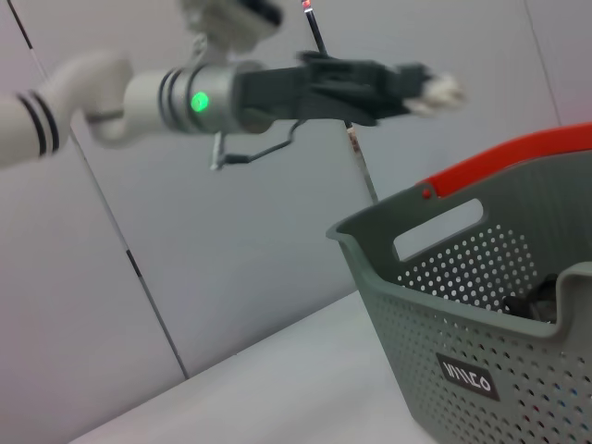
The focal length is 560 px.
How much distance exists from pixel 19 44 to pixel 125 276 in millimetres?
347

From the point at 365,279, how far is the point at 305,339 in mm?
399

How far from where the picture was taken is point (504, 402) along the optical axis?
33.0 cm

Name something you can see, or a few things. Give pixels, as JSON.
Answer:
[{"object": "small pale block", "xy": [443, 90]}]

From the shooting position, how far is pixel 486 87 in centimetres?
65.1

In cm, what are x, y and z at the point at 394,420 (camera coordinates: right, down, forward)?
(8.7, 18.3, 52.8)

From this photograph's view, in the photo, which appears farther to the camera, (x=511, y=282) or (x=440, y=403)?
(x=511, y=282)

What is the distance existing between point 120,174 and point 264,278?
0.883ft

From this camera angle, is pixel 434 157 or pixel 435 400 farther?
pixel 434 157

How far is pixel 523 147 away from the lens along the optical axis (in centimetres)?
55.3

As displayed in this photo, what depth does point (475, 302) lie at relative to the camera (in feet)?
1.820

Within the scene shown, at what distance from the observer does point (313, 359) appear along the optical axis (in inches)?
28.65

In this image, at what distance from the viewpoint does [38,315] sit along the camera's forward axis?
0.803 metres

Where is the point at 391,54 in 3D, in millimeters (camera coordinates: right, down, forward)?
(126, -238, 784)

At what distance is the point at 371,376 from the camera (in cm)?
62.6

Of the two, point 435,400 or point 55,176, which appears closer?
point 435,400

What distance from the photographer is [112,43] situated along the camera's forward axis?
79.5cm

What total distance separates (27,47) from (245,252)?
41.7 centimetres
